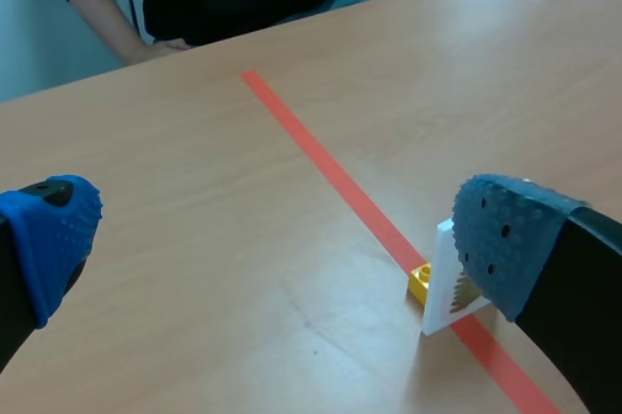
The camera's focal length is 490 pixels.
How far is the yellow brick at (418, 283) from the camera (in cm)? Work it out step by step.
Actual size ~ 2.4 cm
Endpoints: (416, 299), (421, 265)
Size in the image = sqrt((421 - 416)**2 + (299 - 265)**2) = 34 px
Depth = focal length * actual size / size in the image = 490 * 2.4 / 34 = 34.6 cm
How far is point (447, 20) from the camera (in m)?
0.64
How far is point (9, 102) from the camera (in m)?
0.58
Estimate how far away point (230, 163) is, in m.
0.46
